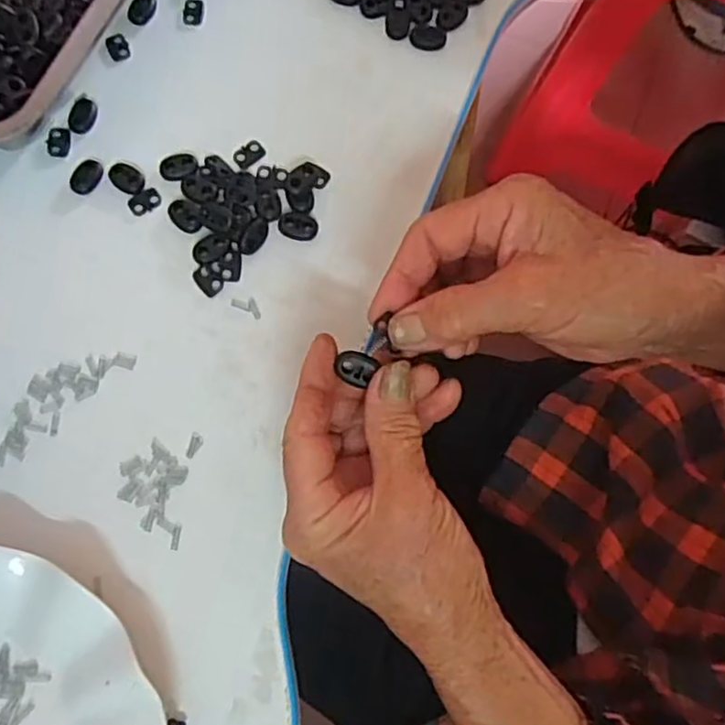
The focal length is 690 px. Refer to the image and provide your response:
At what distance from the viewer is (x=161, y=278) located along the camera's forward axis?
1.218 feet

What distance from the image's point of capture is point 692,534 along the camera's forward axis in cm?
37.8

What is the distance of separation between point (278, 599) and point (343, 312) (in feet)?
0.496

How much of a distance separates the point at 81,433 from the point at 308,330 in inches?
5.11

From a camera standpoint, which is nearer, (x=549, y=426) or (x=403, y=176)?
(x=403, y=176)

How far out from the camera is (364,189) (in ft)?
1.310

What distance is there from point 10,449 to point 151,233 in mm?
137

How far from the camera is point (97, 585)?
0.324m

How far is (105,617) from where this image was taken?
0.302 metres

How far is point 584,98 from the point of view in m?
0.931

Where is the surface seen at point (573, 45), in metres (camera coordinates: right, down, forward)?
(0.253, -0.384, 0.874)

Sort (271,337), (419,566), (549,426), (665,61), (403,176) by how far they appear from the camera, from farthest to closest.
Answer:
(665,61) → (549,426) → (403,176) → (271,337) → (419,566)

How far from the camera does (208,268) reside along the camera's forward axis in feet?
1.224

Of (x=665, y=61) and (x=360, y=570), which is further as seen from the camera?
(x=665, y=61)

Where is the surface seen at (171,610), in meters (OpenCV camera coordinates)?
(-0.092, 0.119, 0.324)

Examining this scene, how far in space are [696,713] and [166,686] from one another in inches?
9.48

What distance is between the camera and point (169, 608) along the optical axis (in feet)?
1.063

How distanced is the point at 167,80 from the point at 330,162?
112 millimetres

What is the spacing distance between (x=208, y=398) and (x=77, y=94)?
20.5 centimetres

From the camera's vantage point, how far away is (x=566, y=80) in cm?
91.3

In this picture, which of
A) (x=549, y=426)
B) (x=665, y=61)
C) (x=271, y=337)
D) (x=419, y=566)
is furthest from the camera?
(x=665, y=61)

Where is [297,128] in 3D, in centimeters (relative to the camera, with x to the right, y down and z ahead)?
(-3.8, -13.6, 40.4)

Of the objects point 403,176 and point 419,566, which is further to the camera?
point 403,176
